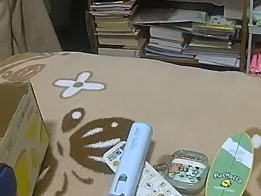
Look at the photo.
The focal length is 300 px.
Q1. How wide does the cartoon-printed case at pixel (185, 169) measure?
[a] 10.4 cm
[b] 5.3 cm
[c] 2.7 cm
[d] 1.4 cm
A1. [b] 5.3 cm

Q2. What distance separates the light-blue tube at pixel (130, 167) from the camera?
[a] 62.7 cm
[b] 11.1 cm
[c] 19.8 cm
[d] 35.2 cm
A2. [d] 35.2 cm

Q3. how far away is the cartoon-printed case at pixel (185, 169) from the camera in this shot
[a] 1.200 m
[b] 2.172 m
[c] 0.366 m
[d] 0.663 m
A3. [c] 0.366 m

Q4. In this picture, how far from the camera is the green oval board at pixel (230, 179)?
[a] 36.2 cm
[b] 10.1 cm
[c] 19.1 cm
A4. [a] 36.2 cm

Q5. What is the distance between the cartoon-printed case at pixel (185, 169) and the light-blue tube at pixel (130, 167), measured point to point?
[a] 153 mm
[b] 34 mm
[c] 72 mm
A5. [c] 72 mm

